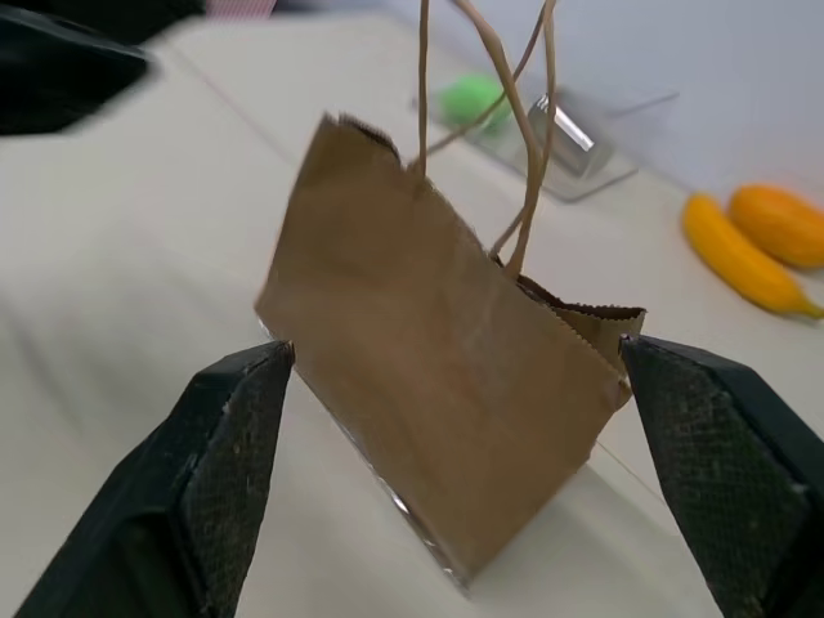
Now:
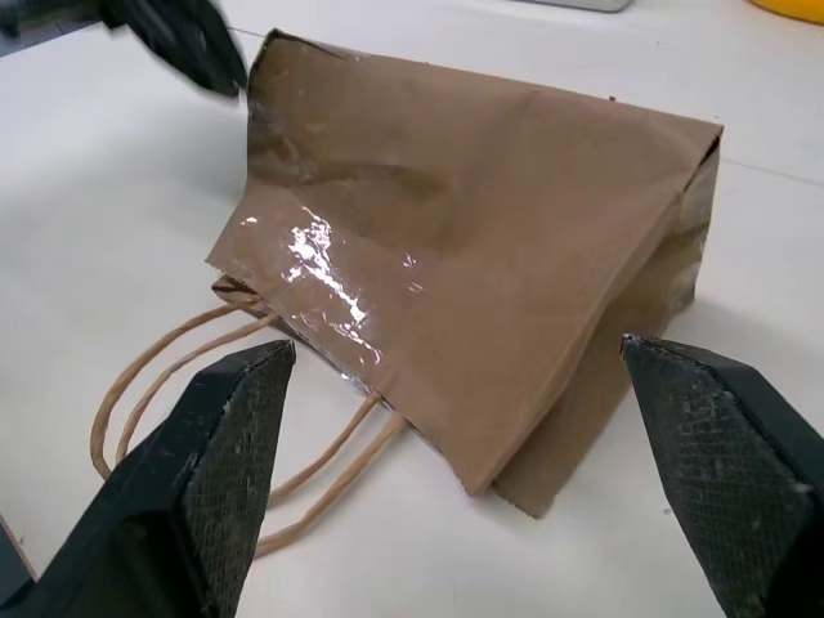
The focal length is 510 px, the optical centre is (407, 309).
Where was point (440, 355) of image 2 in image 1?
hidden
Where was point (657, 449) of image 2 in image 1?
on the gripper
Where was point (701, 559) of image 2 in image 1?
on the gripper
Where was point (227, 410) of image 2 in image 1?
on the gripper
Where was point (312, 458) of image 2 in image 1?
out of view
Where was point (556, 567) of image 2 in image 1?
out of view
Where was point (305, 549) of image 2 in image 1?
out of view
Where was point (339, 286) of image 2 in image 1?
hidden
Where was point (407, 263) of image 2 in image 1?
hidden
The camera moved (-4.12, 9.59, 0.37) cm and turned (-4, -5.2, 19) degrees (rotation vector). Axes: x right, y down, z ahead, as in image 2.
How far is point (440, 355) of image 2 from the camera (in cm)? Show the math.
Match in image 1: hidden, so can't triangulate
Estimated depth ≈ 20.0 cm
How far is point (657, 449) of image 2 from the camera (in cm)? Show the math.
Match in image 1: it moves with the camera, so can't triangulate
Estimated depth ≈ 9.1 cm
